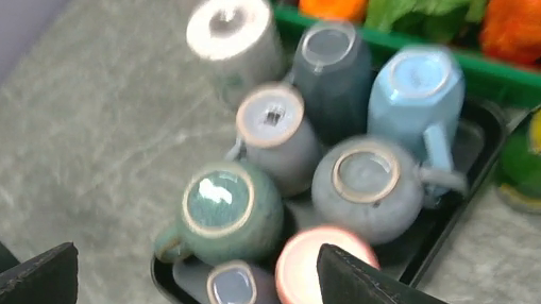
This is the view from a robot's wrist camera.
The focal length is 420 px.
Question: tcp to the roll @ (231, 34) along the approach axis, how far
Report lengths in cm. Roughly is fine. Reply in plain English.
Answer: 35 centimeters along the approach axis.

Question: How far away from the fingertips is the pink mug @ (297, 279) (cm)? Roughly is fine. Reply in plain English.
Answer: That's about 21 centimeters.

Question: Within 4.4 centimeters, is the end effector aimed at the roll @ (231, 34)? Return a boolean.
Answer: false

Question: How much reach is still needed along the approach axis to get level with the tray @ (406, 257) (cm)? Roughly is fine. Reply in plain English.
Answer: About 14 centimeters along the axis.

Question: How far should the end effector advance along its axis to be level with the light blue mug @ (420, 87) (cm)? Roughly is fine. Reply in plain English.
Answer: It's 21 centimeters.

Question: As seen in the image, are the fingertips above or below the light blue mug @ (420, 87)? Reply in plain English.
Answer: In the image, the fingertips are below the light blue mug @ (420, 87).

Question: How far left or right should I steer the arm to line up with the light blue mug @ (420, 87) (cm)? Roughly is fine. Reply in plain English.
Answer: Just about 18 centimeters right.

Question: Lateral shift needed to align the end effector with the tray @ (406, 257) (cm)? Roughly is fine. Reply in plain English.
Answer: 19 centimeters right, approximately.

